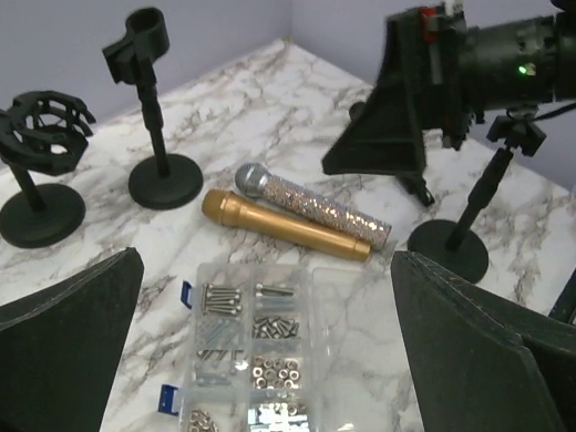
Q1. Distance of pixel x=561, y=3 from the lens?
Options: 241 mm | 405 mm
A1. 241 mm

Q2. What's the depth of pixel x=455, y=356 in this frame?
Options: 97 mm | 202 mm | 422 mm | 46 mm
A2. 97 mm

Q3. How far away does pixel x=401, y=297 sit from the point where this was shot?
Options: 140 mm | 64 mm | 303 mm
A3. 140 mm

